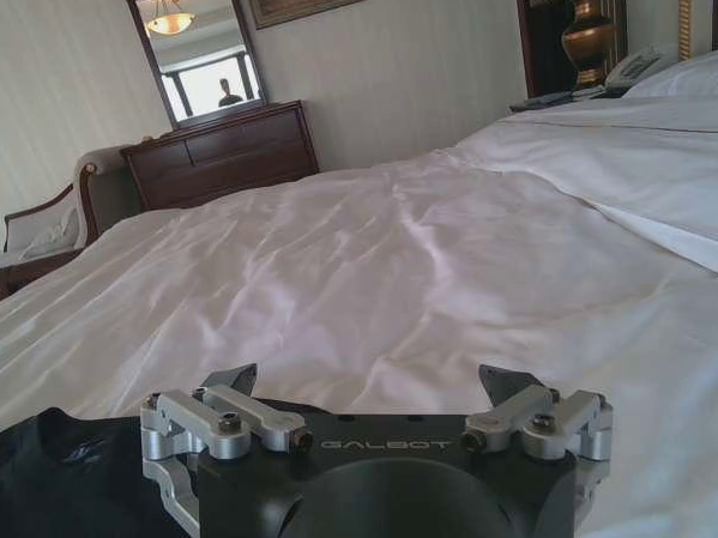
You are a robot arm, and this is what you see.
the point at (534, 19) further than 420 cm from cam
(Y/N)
N
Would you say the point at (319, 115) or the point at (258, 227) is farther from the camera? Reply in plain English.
Of the point at (319, 115) and the point at (258, 227), the camera is farther from the point at (319, 115).
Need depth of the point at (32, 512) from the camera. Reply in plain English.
The camera sees the point at (32, 512) at a depth of 32.6 cm.
